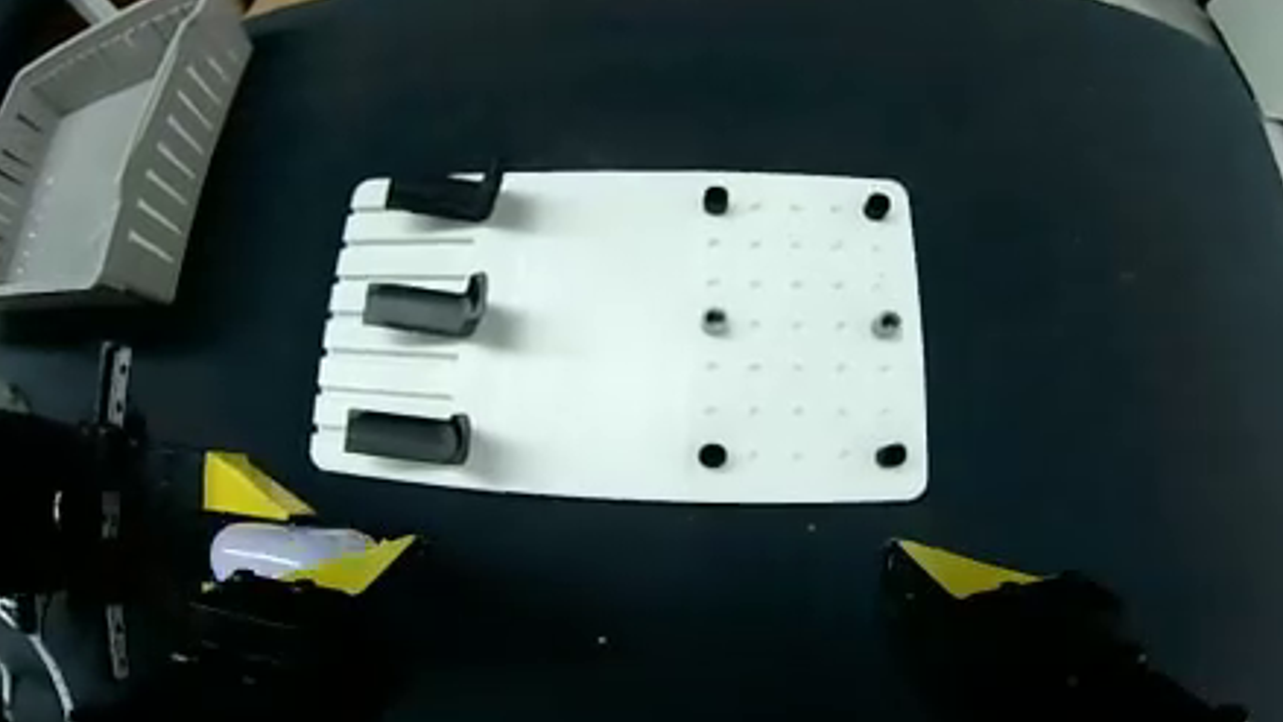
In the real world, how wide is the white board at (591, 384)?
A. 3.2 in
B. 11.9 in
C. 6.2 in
C
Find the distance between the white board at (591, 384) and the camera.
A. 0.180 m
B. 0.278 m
B
